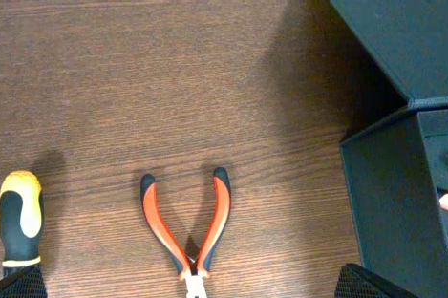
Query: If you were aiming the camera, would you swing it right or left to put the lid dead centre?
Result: Right
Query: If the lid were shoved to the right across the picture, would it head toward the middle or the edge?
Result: The edge
